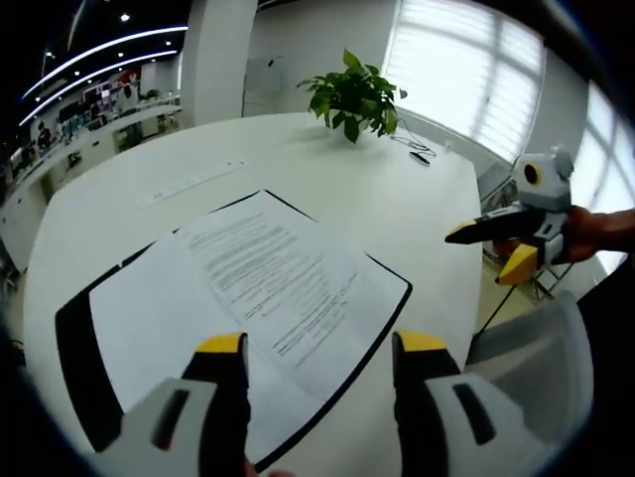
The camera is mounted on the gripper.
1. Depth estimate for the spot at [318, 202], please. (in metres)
Estimated at 0.397 metres.
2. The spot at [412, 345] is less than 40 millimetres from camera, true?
no
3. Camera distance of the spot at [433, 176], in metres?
Roughly 0.681 metres.
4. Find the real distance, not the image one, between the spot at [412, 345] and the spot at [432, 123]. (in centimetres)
I get 237.3 centimetres.
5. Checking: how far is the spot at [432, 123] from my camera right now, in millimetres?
Somewhere near 1735 millimetres.
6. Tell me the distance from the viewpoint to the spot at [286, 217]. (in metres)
Roughly 0.333 metres.
